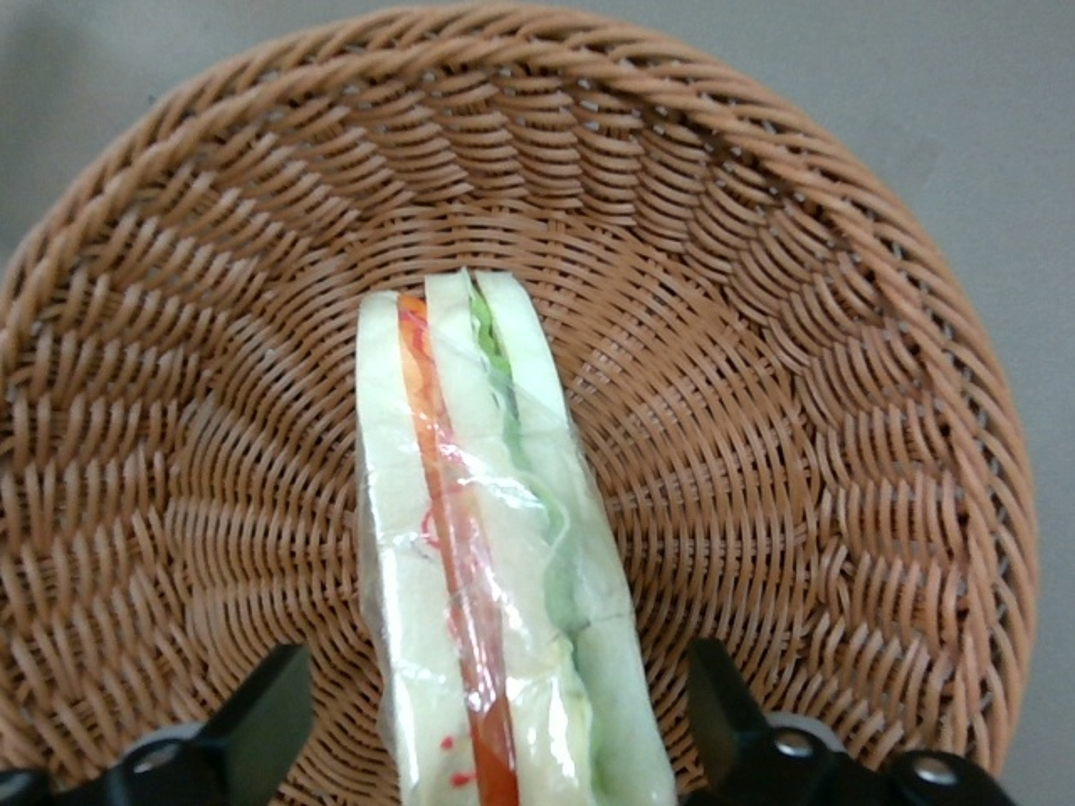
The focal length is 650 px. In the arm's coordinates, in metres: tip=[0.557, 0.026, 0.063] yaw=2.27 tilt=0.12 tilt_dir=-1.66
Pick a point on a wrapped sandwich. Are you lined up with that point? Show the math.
Wrapped sandwich: at (496, 580)
Going straight down, the gripper lands at: (494, 621)
Error right in the picture ≈ 0.006 m
Error up in the picture ≈ 0.025 m
Picture right, in the arm's axes = (cos(yaw), sin(yaw)) = (cos(2.27), sin(2.27)) = (-0.644, 0.765)
Picture up, in the arm's axes = (-sin(yaw), cos(yaw)) = (-0.765, -0.644)
Move = error right · picture right + error up · picture up = 0.006 · (-0.644, 0.765) + 0.025 · (-0.765, -0.644) = (-0.023, -0.012) m
Goal = tip + move = (0.557, 0.026) + (-0.023, -0.012) = (0.534, 0.014) m
Length of the move = √((-0.023)² + (-0.012)²) = 0.026 m
Lined up (within 0.02 m)? 0.026 ≥ 0.02, so no
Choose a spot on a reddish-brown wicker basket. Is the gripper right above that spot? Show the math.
Reddish-brown wicker basket: at (790, 321)
Going straight down, the gripper lands at: (494, 621)
Error right in the picture ≈ 0.082 m
Error up in the picture ≈ 0.076 m
Picture right, in the arm's axes = (cos(yaw), sin(yaw)) = (cos(2.27), sin(2.27)) = (-0.644, 0.765)
Picture up, in the arm's axes = (-sin(yaw), cos(yaw)) = (-0.765, -0.644)
Move = error right · picture right + error up · picture up = 0.082 · (-0.644, 0.765) + 0.076 · (-0.765, -0.644) = (-0.111, 0.014) m
Goal = tip + move = (0.557, 0.026) + (-0.111, 0.014) = (0.446, 0.040) m
Length of the move = √((-0.111)² + 0.014²) = 0.112 m
Lined up (within 0.02 m)? 0.112 ≥ 0.02, so no
